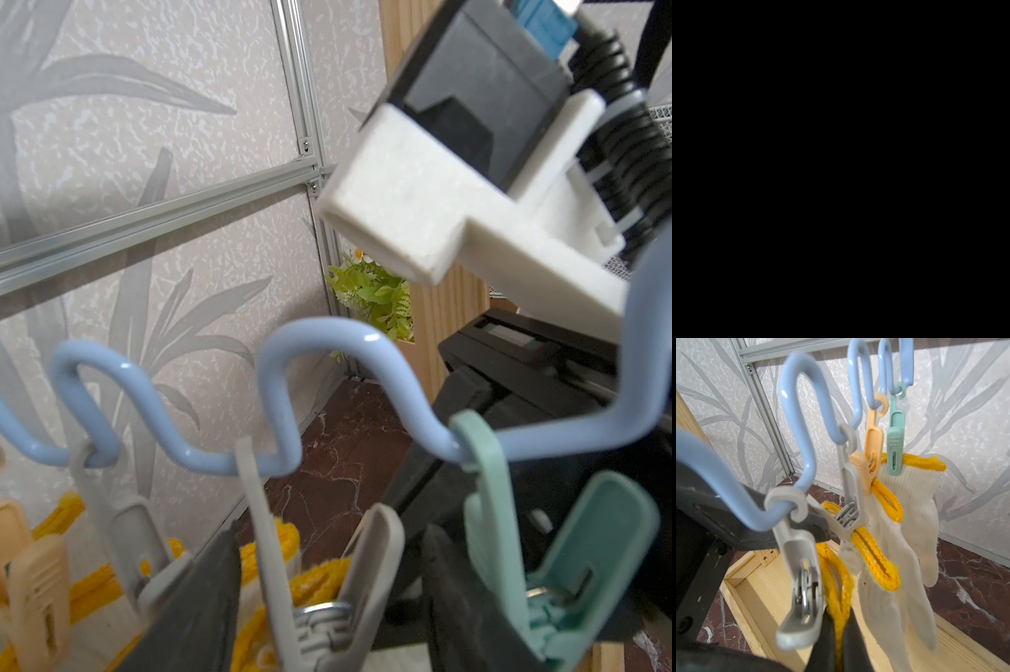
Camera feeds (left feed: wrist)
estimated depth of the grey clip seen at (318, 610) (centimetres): 10
